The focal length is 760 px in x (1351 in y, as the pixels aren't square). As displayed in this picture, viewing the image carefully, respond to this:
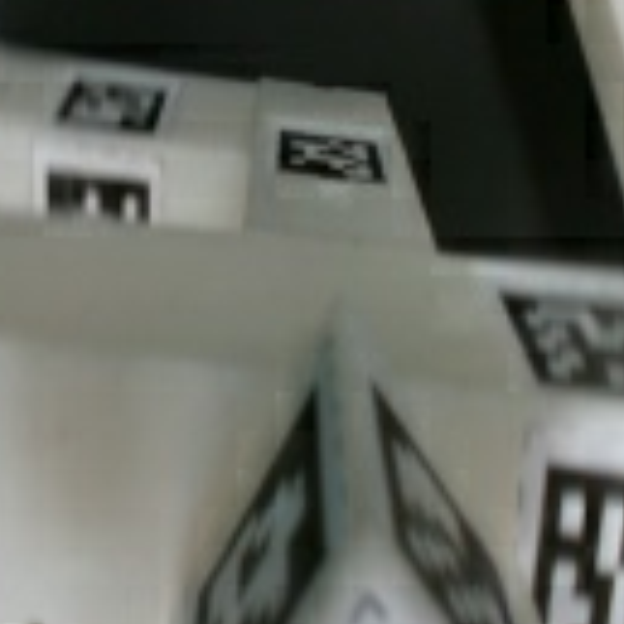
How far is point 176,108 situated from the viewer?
0.169 m

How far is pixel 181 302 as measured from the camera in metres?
0.099

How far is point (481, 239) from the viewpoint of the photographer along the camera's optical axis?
191 mm

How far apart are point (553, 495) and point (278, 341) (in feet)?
0.117

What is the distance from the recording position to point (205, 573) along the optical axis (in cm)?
8.9

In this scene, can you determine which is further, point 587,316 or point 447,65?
point 447,65

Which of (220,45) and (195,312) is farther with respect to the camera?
(220,45)

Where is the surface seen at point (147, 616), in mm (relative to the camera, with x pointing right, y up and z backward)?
(-20, -21, -95)

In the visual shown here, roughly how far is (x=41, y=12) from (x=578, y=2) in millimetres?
122

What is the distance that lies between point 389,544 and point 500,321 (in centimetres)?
4.0

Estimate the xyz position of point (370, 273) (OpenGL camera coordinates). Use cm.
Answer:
(0.8, 0.3, -9.8)

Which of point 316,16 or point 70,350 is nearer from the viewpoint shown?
point 70,350

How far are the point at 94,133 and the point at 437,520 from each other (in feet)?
0.344

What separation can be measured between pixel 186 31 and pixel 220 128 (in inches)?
0.90

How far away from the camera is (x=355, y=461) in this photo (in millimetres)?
69

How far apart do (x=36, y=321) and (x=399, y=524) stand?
49mm

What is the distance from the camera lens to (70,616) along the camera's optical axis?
0.095 meters

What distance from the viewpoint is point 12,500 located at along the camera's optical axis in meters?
0.092

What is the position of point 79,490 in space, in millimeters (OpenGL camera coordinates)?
(-28, -12, -92)

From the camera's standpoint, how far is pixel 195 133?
16.2cm

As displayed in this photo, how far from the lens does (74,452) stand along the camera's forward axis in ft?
0.300
